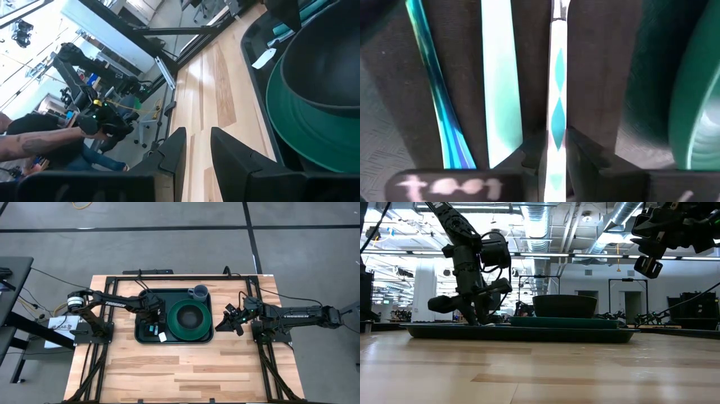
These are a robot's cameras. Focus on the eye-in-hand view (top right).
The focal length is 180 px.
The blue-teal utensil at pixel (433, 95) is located 0.069m from the end effector's fingertips.
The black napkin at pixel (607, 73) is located 0.049m from the end effector's fingertips.
